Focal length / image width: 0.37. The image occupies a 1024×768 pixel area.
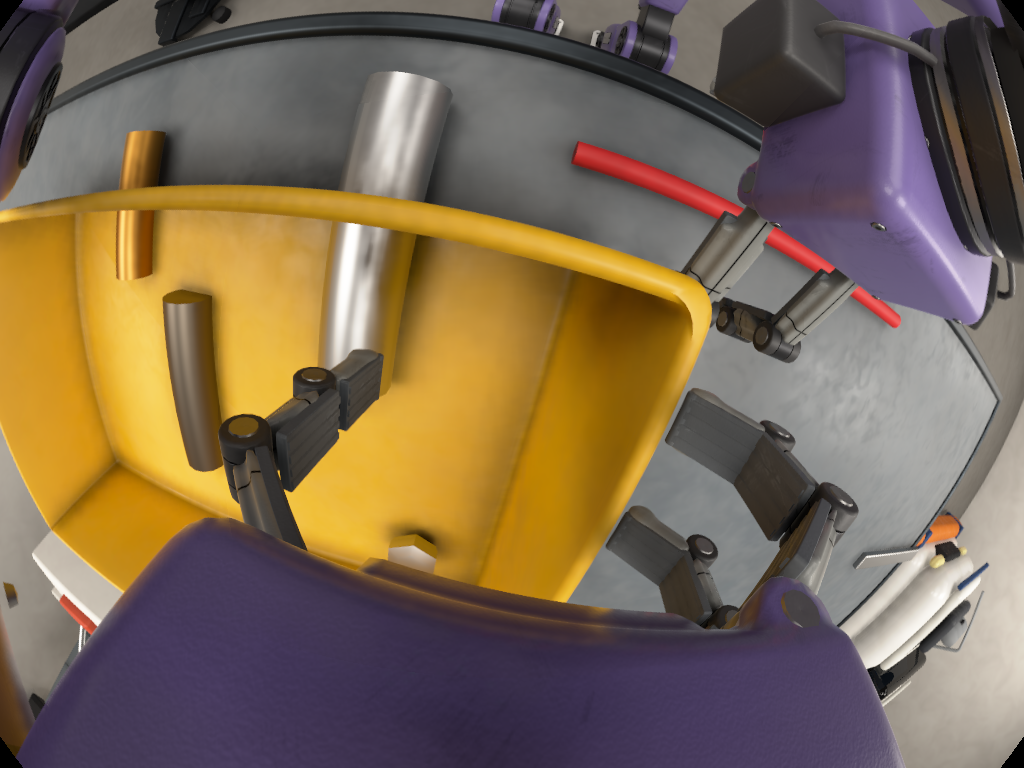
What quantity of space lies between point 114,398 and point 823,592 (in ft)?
4.194

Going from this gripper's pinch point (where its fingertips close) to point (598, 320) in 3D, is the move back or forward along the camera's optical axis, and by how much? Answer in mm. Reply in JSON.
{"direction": "forward", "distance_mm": 31}

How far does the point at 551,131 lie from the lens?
217 millimetres

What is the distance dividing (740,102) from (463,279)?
210 millimetres

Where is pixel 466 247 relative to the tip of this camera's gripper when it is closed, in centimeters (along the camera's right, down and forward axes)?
(-3.8, -10.8, 9.9)

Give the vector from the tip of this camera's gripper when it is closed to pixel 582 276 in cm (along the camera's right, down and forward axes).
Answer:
(3.8, -8.2, 8.1)

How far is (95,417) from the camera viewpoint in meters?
0.290

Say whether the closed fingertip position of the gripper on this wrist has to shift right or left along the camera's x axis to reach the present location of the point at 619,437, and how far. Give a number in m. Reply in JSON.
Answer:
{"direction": "right", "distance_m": 0.031}

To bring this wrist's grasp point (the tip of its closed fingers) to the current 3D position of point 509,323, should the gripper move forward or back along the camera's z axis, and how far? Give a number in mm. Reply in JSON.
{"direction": "forward", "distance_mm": 123}

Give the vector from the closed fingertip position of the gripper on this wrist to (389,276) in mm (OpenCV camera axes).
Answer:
(-84, -83, 77)

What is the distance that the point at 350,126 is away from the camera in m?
0.210

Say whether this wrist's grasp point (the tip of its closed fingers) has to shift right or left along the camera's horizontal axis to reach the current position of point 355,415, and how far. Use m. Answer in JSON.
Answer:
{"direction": "left", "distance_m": 0.063}

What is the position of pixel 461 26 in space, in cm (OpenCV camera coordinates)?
(-3.5, -24.6, 17.2)

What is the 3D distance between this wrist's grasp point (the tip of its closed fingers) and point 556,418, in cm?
7.5

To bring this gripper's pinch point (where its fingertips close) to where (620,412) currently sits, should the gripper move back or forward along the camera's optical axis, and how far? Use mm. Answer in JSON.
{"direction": "back", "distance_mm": 18}

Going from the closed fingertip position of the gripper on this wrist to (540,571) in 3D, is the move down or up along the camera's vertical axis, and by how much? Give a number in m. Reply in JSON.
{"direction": "down", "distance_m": 0.081}

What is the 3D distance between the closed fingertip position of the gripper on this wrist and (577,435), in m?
0.036

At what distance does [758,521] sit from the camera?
0.087 metres

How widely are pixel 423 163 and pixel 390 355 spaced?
0.134 metres

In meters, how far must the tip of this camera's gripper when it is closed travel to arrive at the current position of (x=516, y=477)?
0.170
